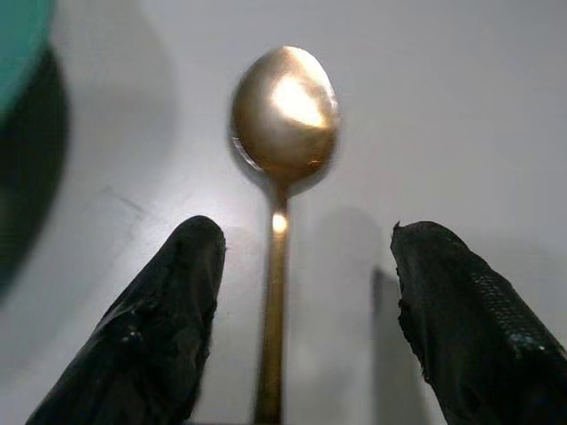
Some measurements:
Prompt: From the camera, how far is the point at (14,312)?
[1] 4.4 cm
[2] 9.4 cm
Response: 2

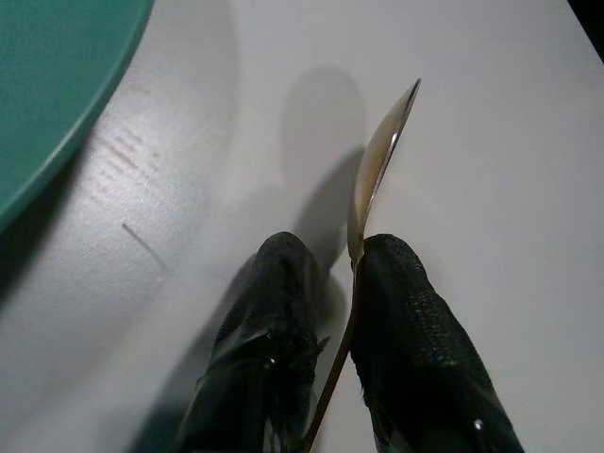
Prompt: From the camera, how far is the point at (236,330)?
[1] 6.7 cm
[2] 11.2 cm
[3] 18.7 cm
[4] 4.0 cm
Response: 1

